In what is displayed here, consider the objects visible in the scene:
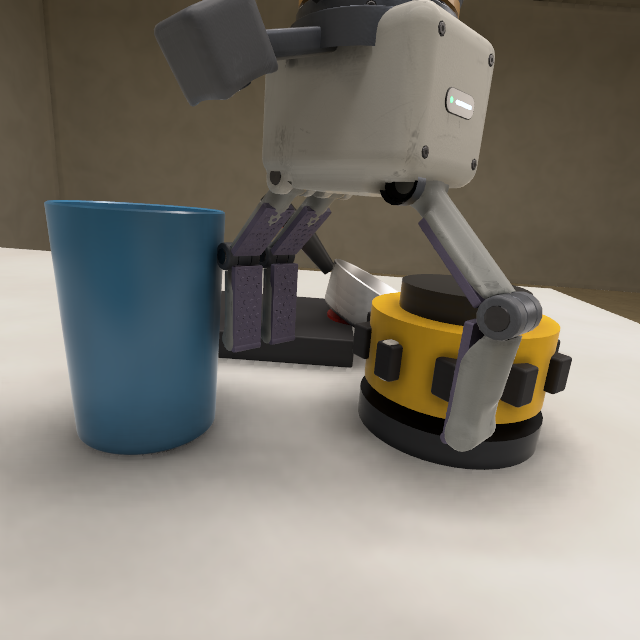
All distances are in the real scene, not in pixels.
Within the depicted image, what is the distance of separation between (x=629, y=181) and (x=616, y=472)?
7.211 metres

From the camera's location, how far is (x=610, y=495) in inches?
9.01

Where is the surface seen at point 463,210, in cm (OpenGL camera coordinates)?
(202.0, 154.2, -601.4)

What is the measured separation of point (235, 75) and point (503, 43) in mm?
6784

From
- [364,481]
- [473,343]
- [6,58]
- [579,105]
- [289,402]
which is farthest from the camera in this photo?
[579,105]

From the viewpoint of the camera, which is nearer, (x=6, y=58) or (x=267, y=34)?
(x=267, y=34)

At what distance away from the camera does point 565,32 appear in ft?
17.736

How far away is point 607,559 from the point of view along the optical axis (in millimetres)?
185

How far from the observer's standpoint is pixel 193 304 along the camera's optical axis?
8.79 inches

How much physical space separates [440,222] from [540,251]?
22.380ft

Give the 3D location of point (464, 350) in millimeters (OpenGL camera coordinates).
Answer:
(51, -11, -149)

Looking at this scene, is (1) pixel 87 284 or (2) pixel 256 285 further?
(2) pixel 256 285

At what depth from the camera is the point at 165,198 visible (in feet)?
19.904

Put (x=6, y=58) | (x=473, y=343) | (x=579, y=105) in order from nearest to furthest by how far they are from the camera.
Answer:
(x=473, y=343), (x=6, y=58), (x=579, y=105)

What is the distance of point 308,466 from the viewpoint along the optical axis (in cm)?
23.4

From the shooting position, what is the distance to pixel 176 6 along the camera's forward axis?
5431mm

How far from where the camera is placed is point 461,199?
19.602 ft

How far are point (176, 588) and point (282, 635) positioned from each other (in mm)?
43

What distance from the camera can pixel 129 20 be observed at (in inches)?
215.97

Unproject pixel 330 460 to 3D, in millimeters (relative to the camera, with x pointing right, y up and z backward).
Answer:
(6, -79, -241)

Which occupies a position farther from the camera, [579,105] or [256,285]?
[579,105]

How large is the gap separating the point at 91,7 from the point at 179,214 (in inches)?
281.90

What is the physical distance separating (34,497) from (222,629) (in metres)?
0.114
